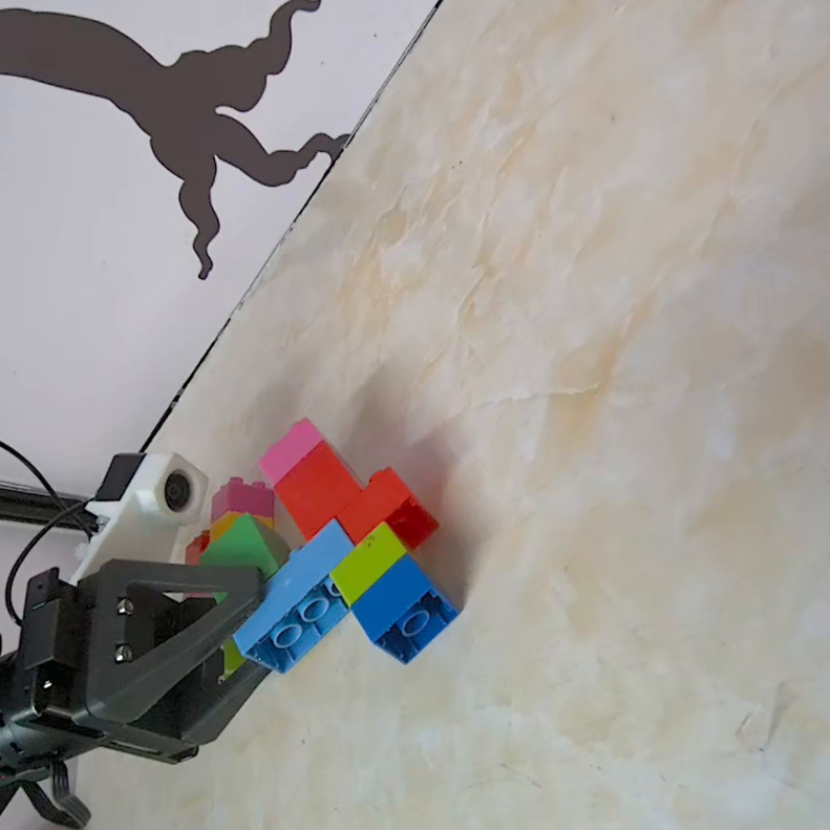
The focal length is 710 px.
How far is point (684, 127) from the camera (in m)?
0.250
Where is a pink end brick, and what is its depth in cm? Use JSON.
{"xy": [240, 496], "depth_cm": 46.9}
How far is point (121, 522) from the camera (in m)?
0.372
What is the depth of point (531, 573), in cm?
27.4
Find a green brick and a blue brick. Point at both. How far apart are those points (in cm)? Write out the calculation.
Green brick: at (380, 549), depth ≈ 29.4 cm
Blue brick: at (303, 605), depth ≈ 30.5 cm
Difference in the image plane ≈ 4.2 cm
Depth difference = 30.5 − 29.4 = 1.1 cm
Straight-line distance = √(difference in the image plane² + depth difference²) = √(4.2² + 1.1²) = 4.3 cm
